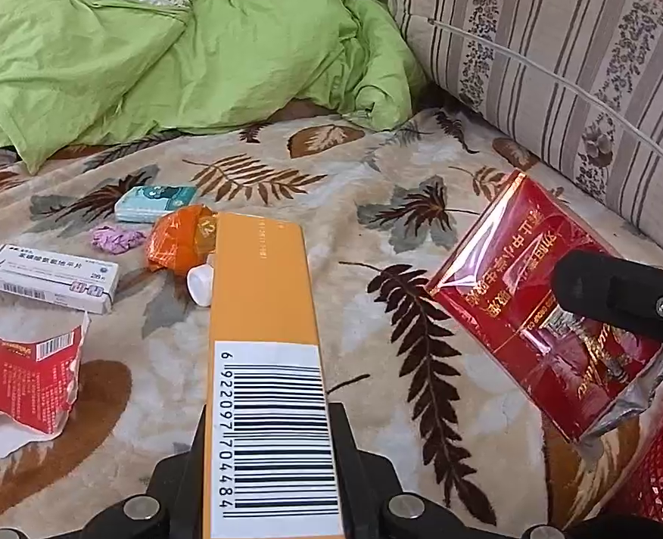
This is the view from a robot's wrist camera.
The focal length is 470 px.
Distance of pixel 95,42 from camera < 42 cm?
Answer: No
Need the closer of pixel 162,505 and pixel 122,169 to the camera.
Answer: pixel 162,505
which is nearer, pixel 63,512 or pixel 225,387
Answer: pixel 225,387
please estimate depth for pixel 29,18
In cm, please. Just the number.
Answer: 49.6
